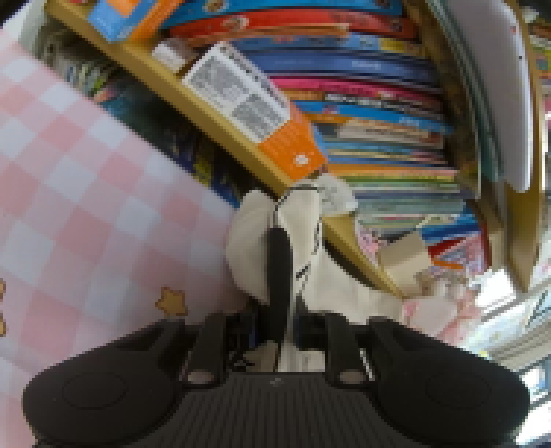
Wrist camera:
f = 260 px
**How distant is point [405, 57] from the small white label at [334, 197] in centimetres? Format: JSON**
{"answer_cm": 16.8}

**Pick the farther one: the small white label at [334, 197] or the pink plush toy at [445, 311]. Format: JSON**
{"answer": "pink plush toy"}

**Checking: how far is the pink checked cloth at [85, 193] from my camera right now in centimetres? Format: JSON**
{"answer_cm": 11.6}

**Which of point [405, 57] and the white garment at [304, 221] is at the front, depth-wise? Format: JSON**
{"answer": "white garment at [304, 221]"}

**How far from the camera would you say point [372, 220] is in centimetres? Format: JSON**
{"answer_cm": 34.4}

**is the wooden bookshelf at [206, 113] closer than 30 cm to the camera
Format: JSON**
{"answer": true}

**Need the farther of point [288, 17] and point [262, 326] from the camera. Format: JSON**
{"answer": "point [288, 17]"}

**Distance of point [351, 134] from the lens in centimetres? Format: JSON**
{"answer_cm": 27.4}

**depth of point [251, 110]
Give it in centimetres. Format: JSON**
{"answer_cm": 19.2}

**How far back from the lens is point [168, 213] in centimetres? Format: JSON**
{"answer_cm": 16.0}

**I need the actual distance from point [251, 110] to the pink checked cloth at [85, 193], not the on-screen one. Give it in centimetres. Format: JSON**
{"answer_cm": 13.6}

